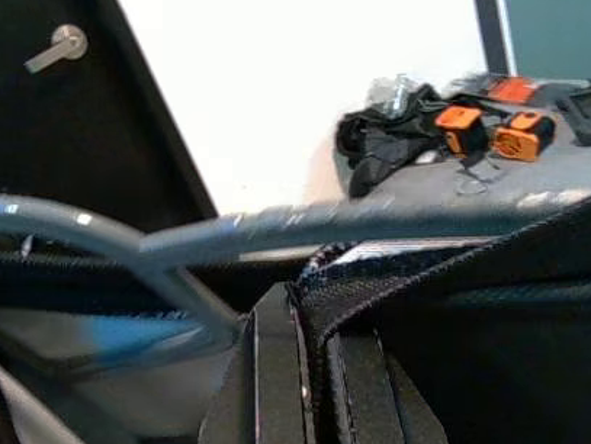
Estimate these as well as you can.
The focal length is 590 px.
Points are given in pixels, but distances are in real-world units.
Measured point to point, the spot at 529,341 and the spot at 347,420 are 1.3 inches apart.
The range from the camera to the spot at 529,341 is 3.6 inches.
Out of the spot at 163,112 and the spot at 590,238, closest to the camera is the spot at 590,238.
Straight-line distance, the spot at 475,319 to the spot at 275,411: 1.4 inches.
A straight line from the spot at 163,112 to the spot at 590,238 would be 43.3 inches long.
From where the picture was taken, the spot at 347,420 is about 2.9 inches away.
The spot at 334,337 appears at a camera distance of 3.3 inches.
